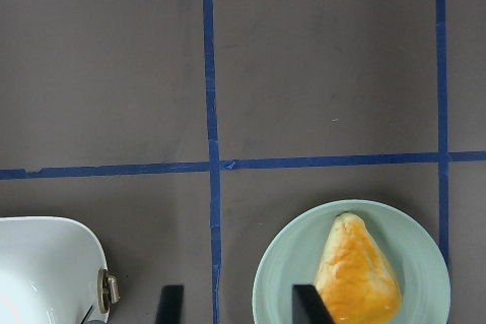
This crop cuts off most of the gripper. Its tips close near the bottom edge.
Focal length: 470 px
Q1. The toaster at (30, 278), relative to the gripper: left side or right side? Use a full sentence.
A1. To center on the toaster at (30, 278), the arm must translate left.

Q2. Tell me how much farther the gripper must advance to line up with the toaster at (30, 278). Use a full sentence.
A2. The forward offset of the toaster at (30, 278) from the gripper's fingertips along the gripper's pointing direction is 0.165 metres.

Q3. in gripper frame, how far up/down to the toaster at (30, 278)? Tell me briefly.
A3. It's 0.052 metres down in the gripper's frame.

